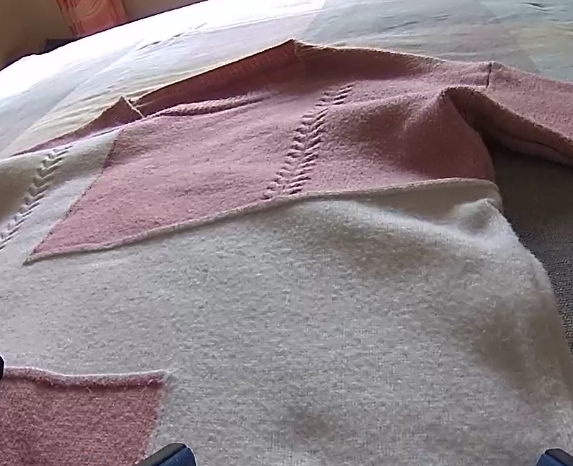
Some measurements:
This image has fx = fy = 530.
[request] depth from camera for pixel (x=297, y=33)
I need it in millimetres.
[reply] ~672 millimetres.
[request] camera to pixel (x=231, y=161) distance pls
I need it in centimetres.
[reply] ~34.7 centimetres.
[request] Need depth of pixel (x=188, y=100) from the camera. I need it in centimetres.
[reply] ~49.7 centimetres.
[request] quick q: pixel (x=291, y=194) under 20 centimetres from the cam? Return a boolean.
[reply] False
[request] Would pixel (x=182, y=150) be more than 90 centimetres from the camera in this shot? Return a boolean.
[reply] False
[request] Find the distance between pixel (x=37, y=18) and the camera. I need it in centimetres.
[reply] ~249.1 centimetres.
